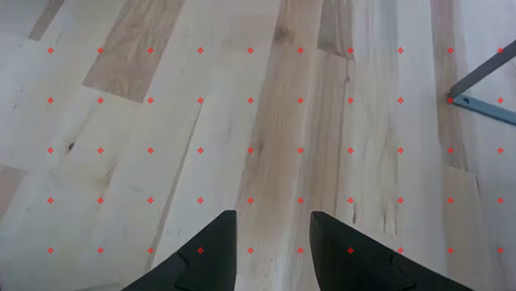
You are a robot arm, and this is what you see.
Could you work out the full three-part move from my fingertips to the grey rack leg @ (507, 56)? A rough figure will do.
Right 21 centimeters, up 5 centimeters, forward 19 centimeters
